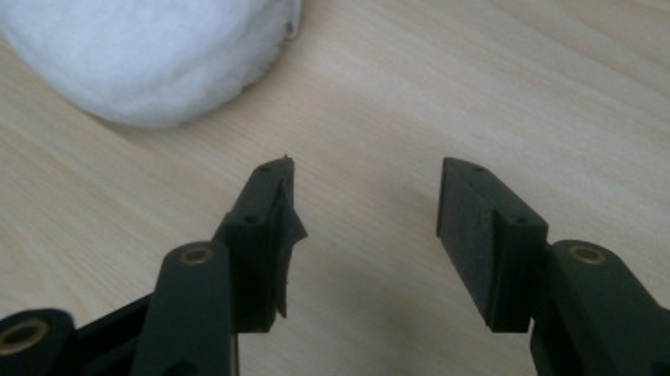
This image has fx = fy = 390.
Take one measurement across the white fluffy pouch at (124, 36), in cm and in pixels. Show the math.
Real size ≈ 10.3 cm
Endpoints: (6, 36), (285, 36)
Size in the image = 285 − 6 = 279 px
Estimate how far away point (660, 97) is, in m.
0.12
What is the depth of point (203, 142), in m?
0.15
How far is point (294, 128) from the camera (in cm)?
14.2
